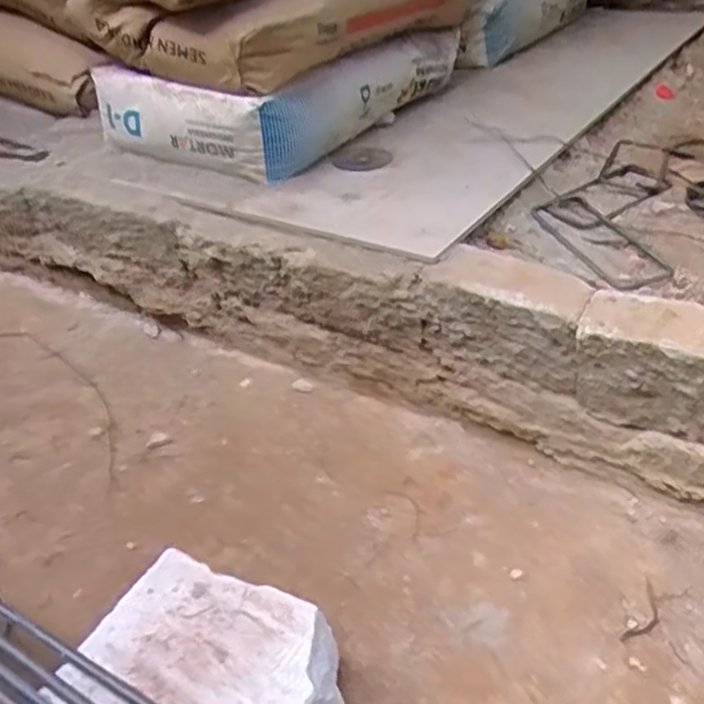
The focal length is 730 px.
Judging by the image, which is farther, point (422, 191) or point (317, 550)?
point (422, 191)

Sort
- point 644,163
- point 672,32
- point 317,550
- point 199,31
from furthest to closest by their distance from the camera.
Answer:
1. point 672,32
2. point 644,163
3. point 199,31
4. point 317,550

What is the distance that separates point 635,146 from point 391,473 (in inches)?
26.28

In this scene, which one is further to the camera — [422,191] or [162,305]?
[162,305]

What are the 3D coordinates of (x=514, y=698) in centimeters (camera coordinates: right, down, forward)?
(13.2, 28.1, 59.0)

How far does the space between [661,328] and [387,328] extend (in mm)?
294

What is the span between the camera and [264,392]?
97.7 centimetres

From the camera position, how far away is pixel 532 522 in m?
0.732

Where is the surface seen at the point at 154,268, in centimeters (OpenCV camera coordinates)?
(-28.5, -12.1, 104.8)

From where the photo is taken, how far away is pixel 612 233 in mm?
883

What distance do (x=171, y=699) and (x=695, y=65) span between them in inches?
55.68

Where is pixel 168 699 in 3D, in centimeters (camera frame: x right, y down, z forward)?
(-13.8, 26.1, 54.7)

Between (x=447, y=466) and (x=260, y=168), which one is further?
(x=260, y=168)

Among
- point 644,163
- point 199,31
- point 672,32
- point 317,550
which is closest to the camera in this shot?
point 317,550

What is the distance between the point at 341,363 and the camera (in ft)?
2.993

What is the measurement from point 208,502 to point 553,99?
0.852 m

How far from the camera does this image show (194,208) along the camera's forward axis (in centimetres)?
96.8

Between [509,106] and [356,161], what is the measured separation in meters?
0.318

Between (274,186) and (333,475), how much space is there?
40.2 cm

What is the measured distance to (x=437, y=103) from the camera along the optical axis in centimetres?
122.8

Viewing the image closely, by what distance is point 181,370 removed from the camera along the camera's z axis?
1.033 m

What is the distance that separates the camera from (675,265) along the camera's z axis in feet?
2.681

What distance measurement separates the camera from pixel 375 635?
65.2cm
